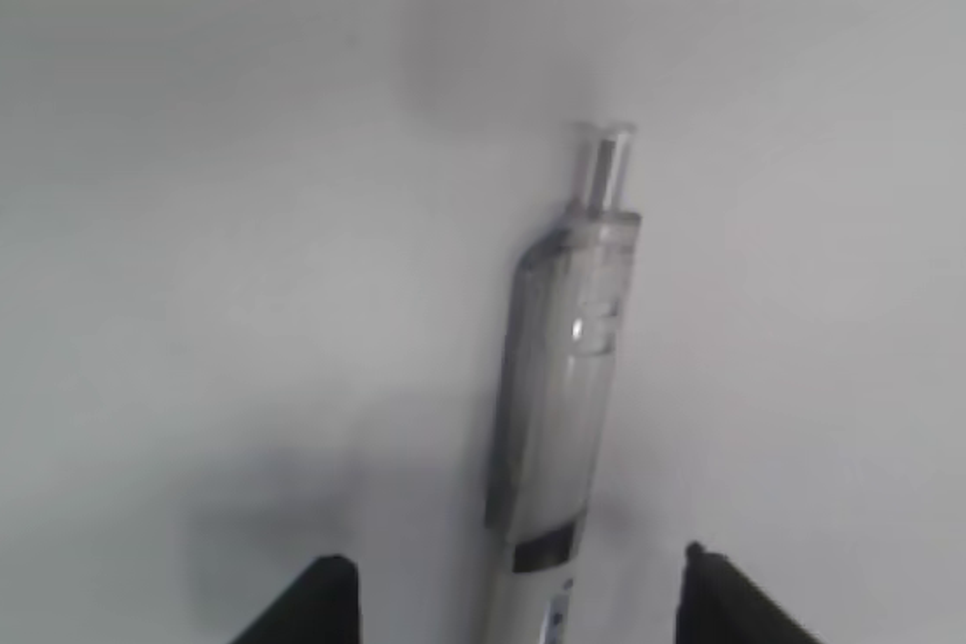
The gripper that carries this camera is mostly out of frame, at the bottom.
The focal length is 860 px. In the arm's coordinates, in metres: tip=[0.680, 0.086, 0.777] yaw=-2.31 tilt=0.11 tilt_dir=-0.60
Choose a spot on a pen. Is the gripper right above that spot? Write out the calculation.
Pen: pixel (559, 473)
Where the gripper would land: (518, 608)
Gap right in the image ≈ 0.005 m
Gap up in the image ≈ 0.020 m
Image right, in the arm's axes = (cos(yaw), sin(yaw)) = (cos(-2.31), sin(-2.31)) = (-0.674, -0.739)
Image up, in the arm's axes = (-sin(yaw), cos(yaw)) = (0.739, -0.674)
Move = gap right · image right + gap up · image up = 0.005 · (-0.674, -0.739) + 0.020 · (0.739, -0.674) = (0.011, -0.017) m
New position = tip + move = (0.680, 0.086) + (0.011, -0.017) = (0.691, 0.069) m
Length of the move = √(0.011² + (-0.017)²) = 0.02025 m
Lined up (within 0.02 m)? 0.02025 ≥ 0.02, so no
